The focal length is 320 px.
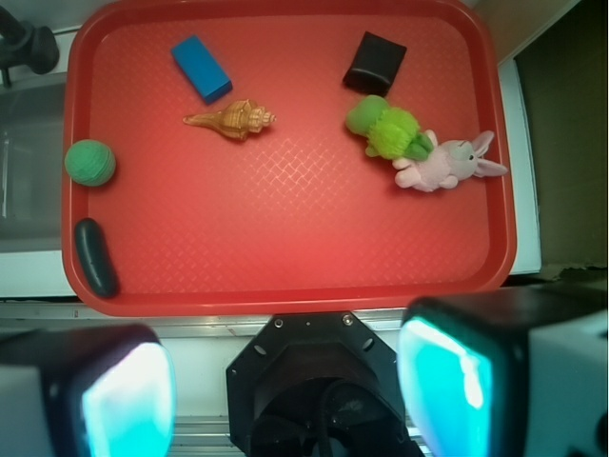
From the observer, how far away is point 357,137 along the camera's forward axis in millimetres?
291

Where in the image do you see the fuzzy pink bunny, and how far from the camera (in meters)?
(447, 166), 0.258 meters

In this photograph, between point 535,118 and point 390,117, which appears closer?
point 390,117

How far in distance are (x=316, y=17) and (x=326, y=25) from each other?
0.51 inches

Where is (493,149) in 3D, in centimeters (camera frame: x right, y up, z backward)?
(18.9, 7.7, -28.0)

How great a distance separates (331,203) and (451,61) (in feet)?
0.618

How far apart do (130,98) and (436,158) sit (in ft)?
0.930

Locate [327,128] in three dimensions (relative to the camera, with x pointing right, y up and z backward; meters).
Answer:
(0.036, 0.098, -0.291)

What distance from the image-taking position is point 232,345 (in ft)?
0.922

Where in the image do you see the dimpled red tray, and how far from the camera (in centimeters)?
(286,239), 28.5 centimeters

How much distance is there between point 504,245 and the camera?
0.890 feet

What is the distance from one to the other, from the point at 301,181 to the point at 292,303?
0.109 metres

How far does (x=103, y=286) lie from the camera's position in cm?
26.3

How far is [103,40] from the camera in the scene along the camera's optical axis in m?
0.293

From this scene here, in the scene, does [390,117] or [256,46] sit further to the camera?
[256,46]

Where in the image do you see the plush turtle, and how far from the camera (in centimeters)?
[387, 129], 25.0 centimeters

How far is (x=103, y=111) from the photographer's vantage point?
0.949ft

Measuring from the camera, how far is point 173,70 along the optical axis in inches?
11.50

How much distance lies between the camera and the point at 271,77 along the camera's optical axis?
293 mm
